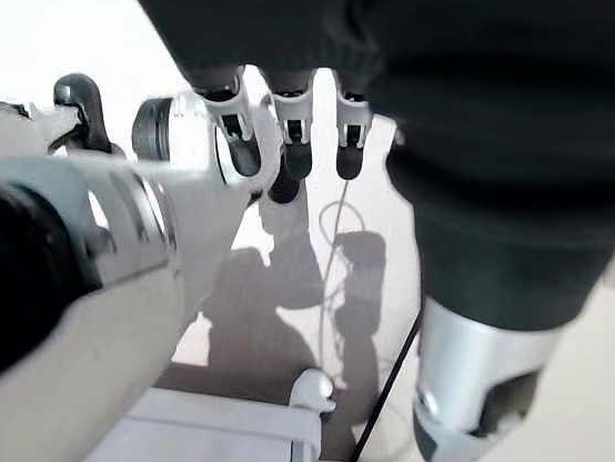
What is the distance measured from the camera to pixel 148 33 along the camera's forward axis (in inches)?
24.30

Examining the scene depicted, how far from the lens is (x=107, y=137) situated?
0.64 metres

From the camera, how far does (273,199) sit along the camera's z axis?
2.290 ft

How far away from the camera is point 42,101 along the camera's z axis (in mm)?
641

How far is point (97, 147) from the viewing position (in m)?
0.62

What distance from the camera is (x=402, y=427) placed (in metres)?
0.76
